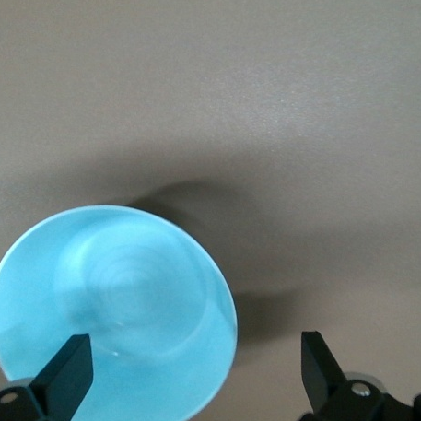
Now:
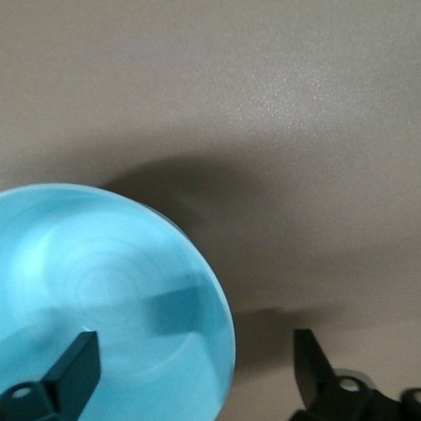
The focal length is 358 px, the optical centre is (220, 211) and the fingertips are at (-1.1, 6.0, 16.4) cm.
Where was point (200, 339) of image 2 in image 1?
[209, 325]
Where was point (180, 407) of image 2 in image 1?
[193, 379]
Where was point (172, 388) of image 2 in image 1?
[185, 366]
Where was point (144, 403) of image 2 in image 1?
[162, 380]
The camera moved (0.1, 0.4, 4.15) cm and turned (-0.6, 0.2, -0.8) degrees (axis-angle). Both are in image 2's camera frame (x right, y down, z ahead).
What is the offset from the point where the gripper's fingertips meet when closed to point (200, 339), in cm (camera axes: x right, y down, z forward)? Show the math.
Same point in image 1: (209, 325)
Lens distortion: small
Corrected for the turn = (209, 325) rotated by (0.6, -0.2, 0.8) degrees = (206, 321)
Disparity in y = 321 − 339 = -18 px
Pixels from centre = 321 − 211 = 110 px
Depth = (focal length × move down − pixels from centre × move ahead) / disparity = (358 × 0.4 − 110 × 4.15) / (-18) = (143.2 − 456.5) / (-18) = -313.3 / (-18) = 17.4 cm
Right of the camera = (x − centre x) × depth / focal length = (200 − 220) × 17.4 / 358 = -1.0 cm
Down from the camera = (y − centre y) × depth / focal length = (339 − 211) × 17.4 / 358 = 6.2 cm
From the fingertips = (right, down, depth) − fingertips = (-1.0, 6.2, 17.4) − (-1.1, 6.0, 16.4) = (0.1, 0.2, 1.0) cm
Would closing now pinch that exact spot? maybe
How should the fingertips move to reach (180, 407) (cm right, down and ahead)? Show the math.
Same point in image 1: (193, 379)
Lens distortion: small
Corrected for the turn = (193, 379) rotated by (0.6, -0.2, 0.8) degrees = (190, 374)
Disparity in y = 374 − 407 = -33 px
Pixels from centre = 374 − 211 = 163 px
Depth = (focal length × move down − pixels from centre × move ahead) / disparity = (358 × 0.4 − 163 × 4.15) / (-33) = (143.2 − 676.45) / (-33) = -533.25 / (-33) = 16.2 cm
Right of the camera ≈ -1.9 cm
Down from the camera ≈ 9.0 cm
From the fingertips = (right, down, depth) − fingertips = (-1.9, 9.0, 16.2) − (-1.1, 6.0, 16.4) = (-0.8, 3.0, -0.2) cm
Would closing now pinch that exact spot? no
